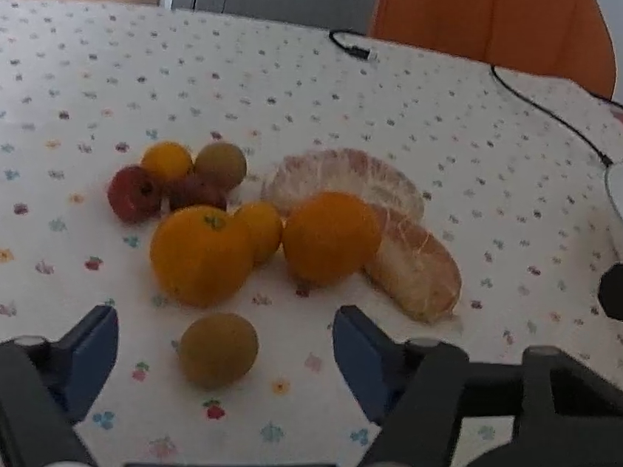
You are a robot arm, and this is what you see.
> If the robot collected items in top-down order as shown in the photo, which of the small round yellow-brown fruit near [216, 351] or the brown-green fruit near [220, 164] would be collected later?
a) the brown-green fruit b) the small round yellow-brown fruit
b
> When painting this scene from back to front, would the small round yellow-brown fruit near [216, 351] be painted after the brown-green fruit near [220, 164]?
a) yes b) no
a
